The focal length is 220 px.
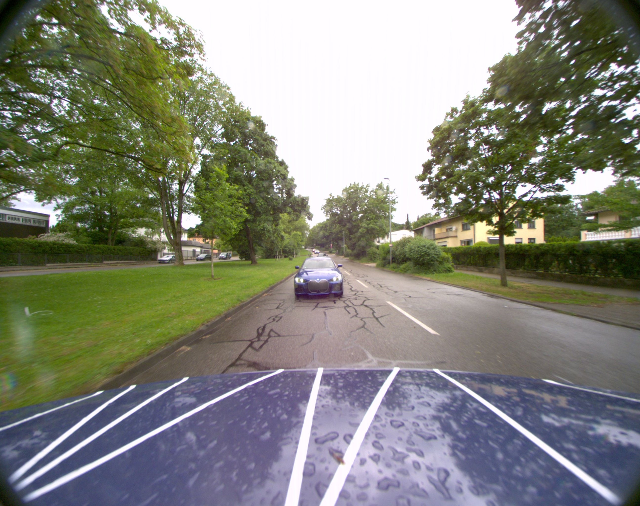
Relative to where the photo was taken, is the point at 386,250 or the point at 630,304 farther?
the point at 386,250

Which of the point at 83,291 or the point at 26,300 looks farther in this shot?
the point at 83,291

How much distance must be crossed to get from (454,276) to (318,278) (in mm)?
10400

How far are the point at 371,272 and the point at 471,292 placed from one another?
31.5 ft

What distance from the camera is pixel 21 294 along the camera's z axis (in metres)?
7.74

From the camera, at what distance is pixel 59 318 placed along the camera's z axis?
208 inches

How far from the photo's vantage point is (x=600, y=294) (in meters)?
8.13

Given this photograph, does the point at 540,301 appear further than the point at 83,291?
No

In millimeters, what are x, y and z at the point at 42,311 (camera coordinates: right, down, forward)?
(-7207, 1444, 5810)

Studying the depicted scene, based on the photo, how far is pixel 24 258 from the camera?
2075 centimetres

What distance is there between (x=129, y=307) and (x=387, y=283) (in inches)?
415

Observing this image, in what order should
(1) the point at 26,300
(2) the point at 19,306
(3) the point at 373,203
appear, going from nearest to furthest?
(2) the point at 19,306 → (1) the point at 26,300 → (3) the point at 373,203

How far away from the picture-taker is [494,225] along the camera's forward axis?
31.9 ft

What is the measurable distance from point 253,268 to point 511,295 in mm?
19111

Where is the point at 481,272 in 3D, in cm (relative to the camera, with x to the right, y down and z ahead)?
(1106, 116, 1550)

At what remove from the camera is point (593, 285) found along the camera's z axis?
30.5ft

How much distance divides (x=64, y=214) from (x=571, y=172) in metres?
45.2

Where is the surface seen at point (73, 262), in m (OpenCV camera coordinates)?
(-27.73, 0.77, 25.14)

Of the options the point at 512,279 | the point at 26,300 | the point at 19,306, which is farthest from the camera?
the point at 512,279

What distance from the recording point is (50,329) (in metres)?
4.48

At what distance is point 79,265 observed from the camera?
2506 centimetres

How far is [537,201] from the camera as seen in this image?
30.6 ft

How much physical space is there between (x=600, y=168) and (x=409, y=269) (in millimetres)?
12231
